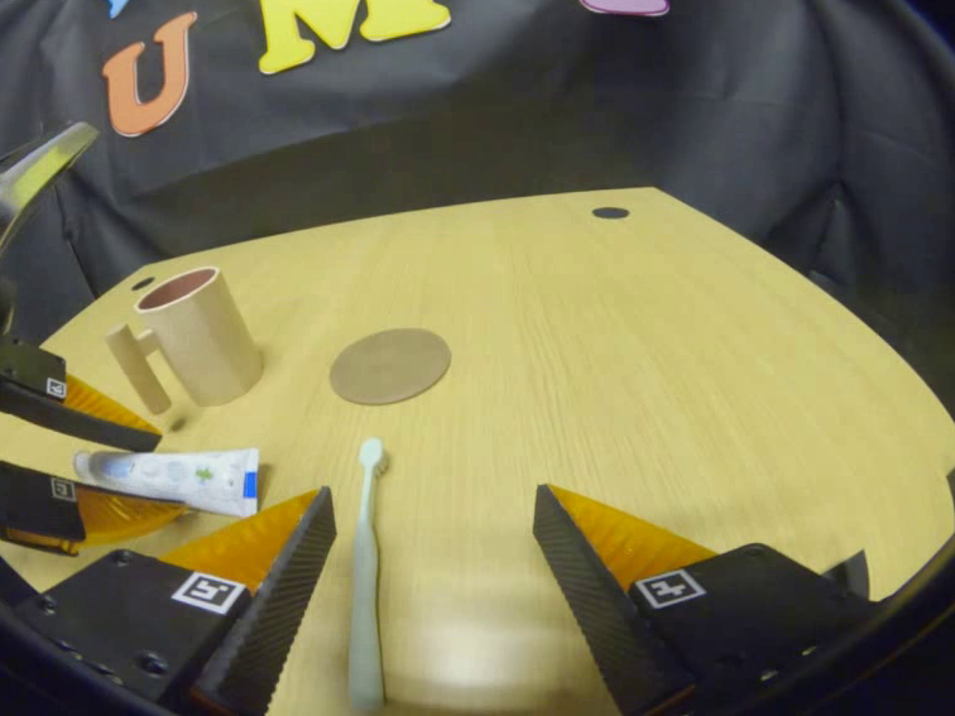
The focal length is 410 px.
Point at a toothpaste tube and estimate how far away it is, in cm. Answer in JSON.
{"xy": [210, 479], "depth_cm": 18.4}
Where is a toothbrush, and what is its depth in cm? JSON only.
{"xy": [373, 445], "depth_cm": 20.8}
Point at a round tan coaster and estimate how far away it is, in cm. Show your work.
Location: (389, 365)
Edge pixels: (332, 381), (450, 351)
Size in the image = √((450 − 332)² + (381 − 351)²) = 122 px
Physical size ≈ 9.0 cm
Distance = focal length × physical size / size in the image = 410 × 9.0 / 122 = 30.2 cm
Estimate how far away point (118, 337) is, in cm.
20.2
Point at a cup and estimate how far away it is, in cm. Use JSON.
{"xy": [187, 312], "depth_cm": 23.7}
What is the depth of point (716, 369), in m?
0.220
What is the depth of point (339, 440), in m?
0.229
